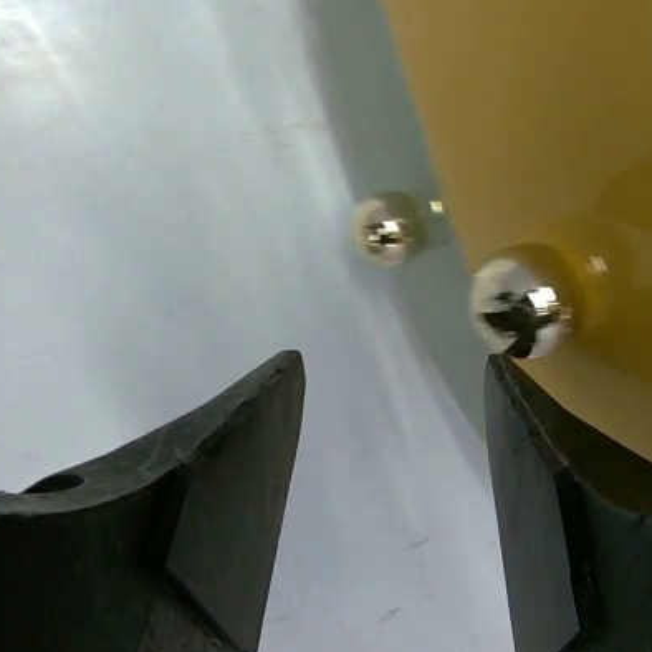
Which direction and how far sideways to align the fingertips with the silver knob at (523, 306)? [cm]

right 2.6

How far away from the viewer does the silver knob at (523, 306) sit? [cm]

12.6

